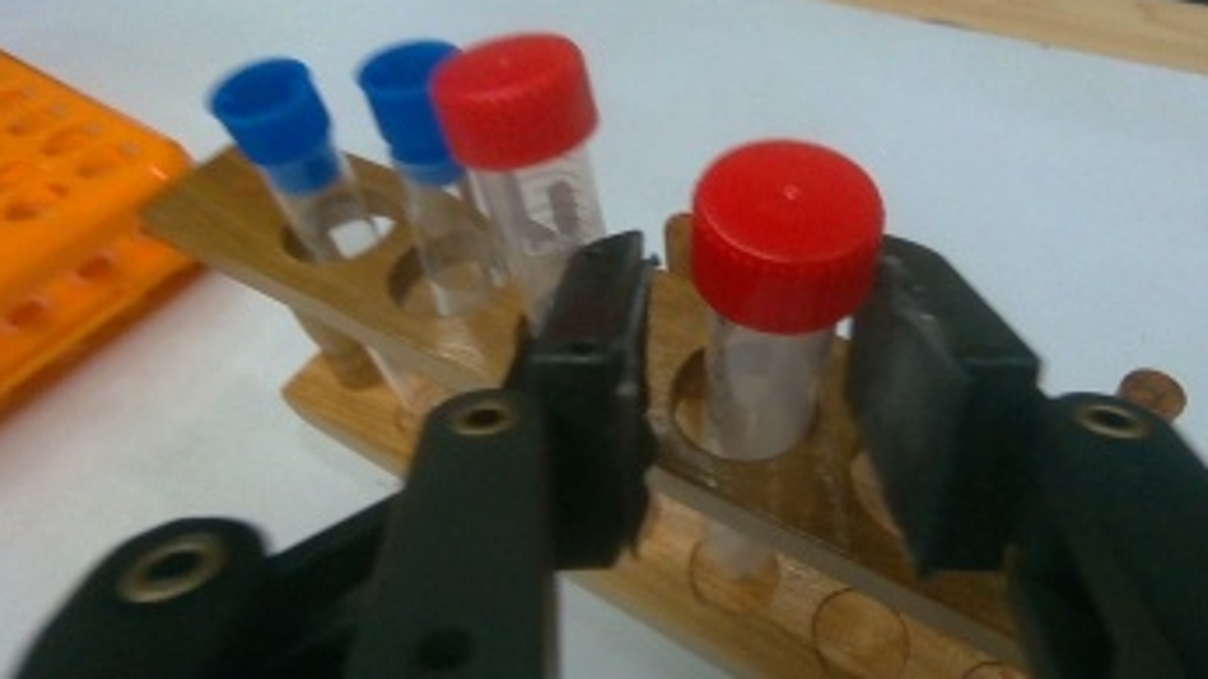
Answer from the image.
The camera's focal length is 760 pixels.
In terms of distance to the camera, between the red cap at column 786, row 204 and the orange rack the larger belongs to the orange rack.
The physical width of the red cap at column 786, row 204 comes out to 1.8 cm.
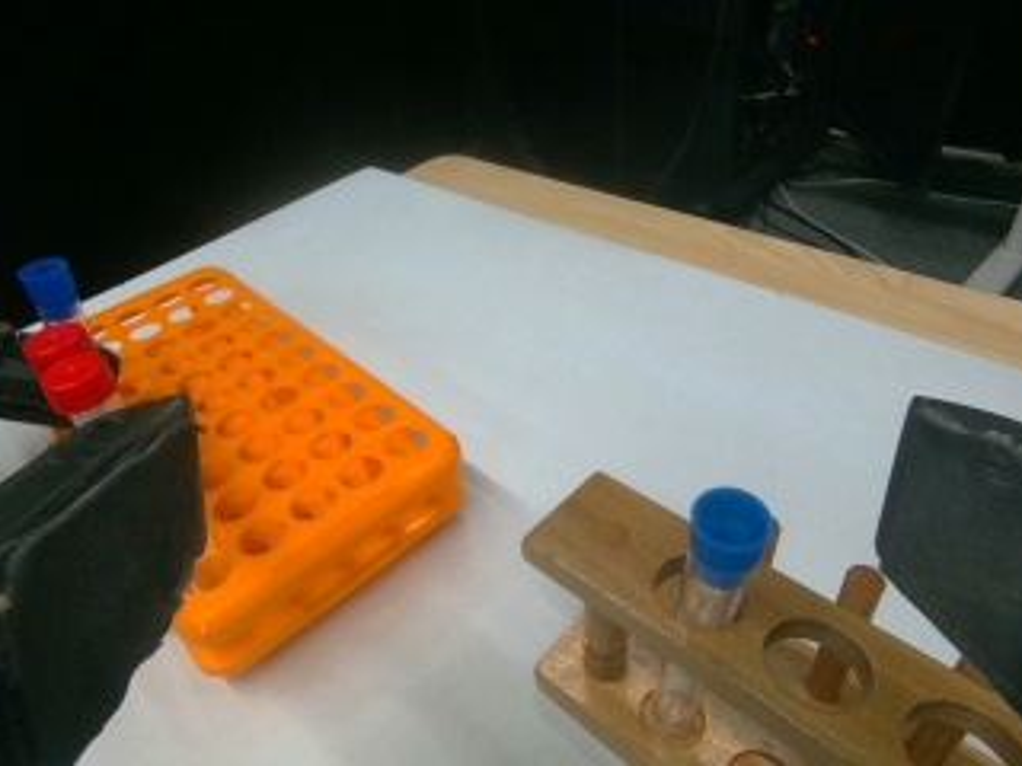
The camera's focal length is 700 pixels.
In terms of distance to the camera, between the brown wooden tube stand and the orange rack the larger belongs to the orange rack.
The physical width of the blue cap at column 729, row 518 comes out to 2.0 cm.
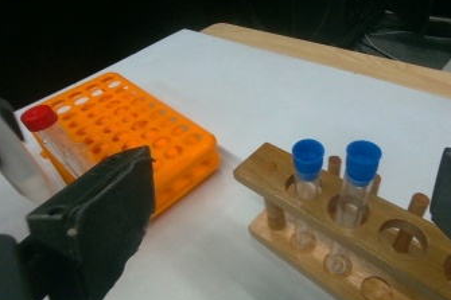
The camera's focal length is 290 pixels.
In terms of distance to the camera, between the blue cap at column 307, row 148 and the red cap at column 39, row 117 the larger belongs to the red cap.
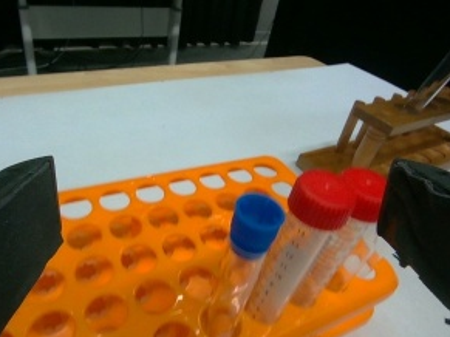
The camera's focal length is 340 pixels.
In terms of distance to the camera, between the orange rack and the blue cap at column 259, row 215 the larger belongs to the orange rack.
